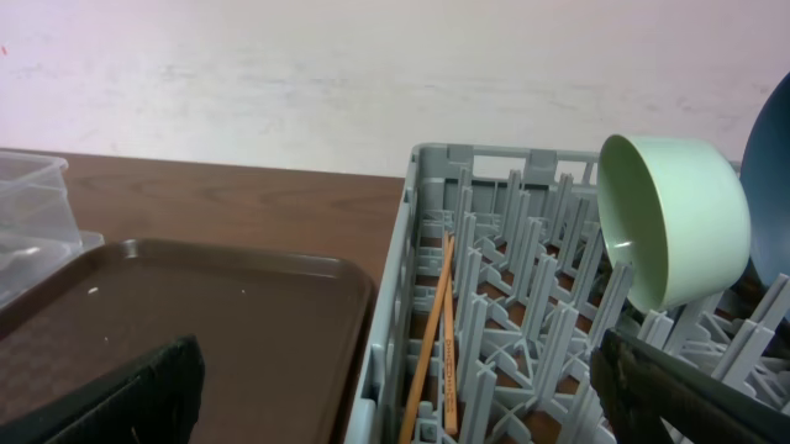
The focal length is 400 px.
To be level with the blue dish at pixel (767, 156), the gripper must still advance two hundred nineteen millimetres.
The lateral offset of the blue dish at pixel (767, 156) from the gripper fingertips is two hundred seventy-eight millimetres to the right.
